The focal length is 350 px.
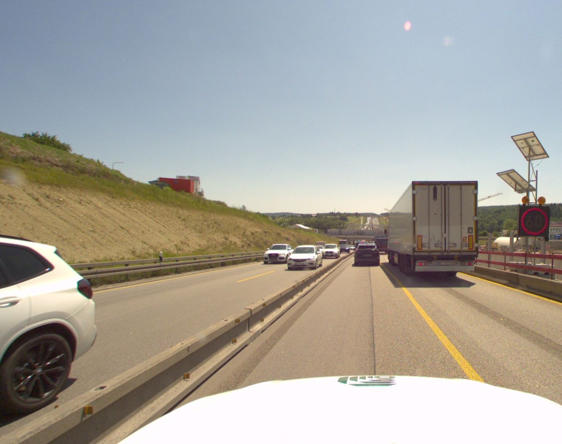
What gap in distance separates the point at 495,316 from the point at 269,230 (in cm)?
6828

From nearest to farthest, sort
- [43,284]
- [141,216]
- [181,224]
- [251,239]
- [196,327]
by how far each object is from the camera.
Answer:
[43,284]
[196,327]
[141,216]
[181,224]
[251,239]

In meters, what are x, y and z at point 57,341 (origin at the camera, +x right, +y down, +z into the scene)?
(-2.15, 1.19, 4.07)

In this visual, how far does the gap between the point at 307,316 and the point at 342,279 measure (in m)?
7.79

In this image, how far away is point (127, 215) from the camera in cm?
3135

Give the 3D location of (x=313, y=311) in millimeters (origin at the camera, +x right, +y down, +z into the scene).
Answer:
(789, 2008, 7956)

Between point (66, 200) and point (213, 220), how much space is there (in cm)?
2259

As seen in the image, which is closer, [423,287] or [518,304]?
[518,304]

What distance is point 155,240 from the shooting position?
29212mm

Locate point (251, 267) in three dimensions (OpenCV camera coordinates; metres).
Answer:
(-1.84, 3.18, 25.83)

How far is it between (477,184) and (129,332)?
478 inches

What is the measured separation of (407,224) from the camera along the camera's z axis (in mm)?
14665

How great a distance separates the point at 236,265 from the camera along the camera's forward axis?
27.6 m

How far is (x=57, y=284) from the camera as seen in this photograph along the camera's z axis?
166 inches

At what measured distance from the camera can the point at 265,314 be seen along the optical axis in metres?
6.76

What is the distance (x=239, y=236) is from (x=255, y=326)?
143 feet

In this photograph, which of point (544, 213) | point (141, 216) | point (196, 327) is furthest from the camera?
point (141, 216)

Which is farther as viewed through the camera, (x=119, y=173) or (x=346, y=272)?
(x=119, y=173)

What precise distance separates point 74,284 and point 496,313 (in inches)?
280

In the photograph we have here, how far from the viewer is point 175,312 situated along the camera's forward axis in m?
8.75

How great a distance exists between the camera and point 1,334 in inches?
139

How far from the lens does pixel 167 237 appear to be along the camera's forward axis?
31382mm

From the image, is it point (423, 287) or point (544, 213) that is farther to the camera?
point (544, 213)
